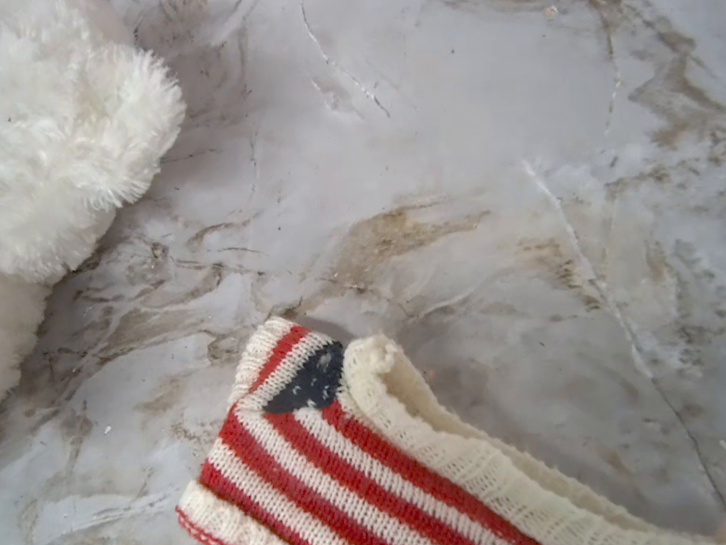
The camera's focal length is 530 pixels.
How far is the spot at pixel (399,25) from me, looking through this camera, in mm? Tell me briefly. The range from the camera to the spot at pixel (399,25) is 258 millimetres.
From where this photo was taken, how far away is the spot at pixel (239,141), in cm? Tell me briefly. The range from the camera to the spot at pixel (239,141) is 26.1 centimetres.
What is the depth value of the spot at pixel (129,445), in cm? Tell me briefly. Along the camera's viewing axis, the spot at pixel (129,445) is 21.8 centimetres out.
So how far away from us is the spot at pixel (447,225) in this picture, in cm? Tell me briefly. The spot at pixel (447,225) has a depth from the camera of 21.5 centimetres.
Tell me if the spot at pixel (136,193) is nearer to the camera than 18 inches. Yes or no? Yes
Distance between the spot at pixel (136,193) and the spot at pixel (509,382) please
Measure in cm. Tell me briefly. The spot at pixel (136,193) and the spot at pixel (509,382) are 16.0 centimetres apart.
